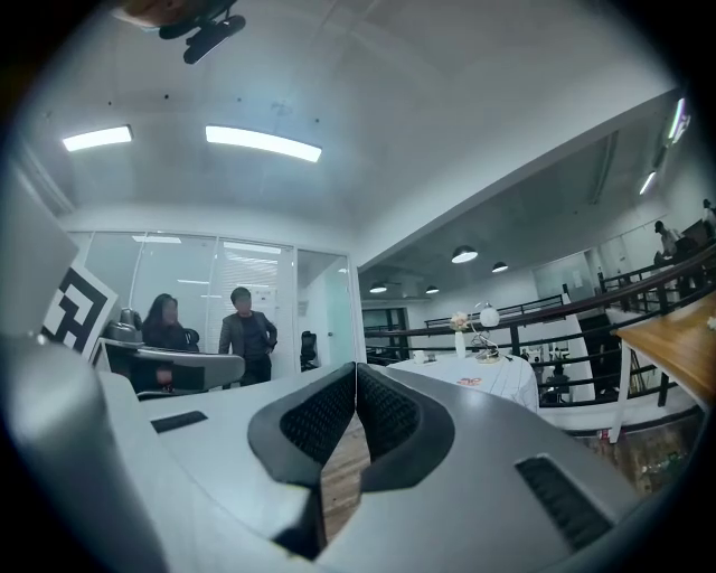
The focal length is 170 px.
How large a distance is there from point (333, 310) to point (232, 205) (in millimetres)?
2465

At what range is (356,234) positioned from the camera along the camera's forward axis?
3.112 metres

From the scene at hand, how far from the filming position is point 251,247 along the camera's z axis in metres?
2.068

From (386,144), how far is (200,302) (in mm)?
3301

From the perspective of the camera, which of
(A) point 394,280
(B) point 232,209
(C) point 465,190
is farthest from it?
(A) point 394,280

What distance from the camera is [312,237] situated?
2.622 m

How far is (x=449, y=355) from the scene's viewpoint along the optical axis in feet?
4.301

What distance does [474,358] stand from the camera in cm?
103.0

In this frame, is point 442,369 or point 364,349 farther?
point 364,349

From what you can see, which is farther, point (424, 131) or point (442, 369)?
point (424, 131)

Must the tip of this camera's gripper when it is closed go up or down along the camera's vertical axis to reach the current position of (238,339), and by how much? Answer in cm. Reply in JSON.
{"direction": "down", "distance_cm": 47.2}

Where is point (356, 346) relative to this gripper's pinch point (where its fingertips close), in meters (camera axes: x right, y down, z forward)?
(-0.026, 0.927, 2.427)

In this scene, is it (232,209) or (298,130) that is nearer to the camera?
(298,130)

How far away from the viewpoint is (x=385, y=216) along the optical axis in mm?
2453

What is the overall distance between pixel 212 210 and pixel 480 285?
798.1 cm

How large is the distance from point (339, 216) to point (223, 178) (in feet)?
6.876

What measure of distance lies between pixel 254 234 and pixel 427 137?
2.704 meters

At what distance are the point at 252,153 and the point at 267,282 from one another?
1949 millimetres

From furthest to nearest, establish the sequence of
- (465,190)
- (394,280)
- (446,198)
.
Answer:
(394,280)
(446,198)
(465,190)

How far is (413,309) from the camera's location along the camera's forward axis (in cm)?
755.8

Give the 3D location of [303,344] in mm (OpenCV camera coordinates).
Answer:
(-1475, 1640, 4297)

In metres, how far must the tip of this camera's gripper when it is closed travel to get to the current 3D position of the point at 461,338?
1.350

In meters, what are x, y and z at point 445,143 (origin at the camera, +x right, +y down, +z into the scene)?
(1.022, -1.635, 1.513)

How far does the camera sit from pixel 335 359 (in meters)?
3.051

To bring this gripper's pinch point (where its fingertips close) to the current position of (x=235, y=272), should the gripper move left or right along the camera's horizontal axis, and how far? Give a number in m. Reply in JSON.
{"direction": "left", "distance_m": 1.568}

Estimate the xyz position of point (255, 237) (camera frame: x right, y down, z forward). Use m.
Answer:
(-1.432, -0.635, 2.104)

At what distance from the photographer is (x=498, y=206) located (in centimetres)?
282.3
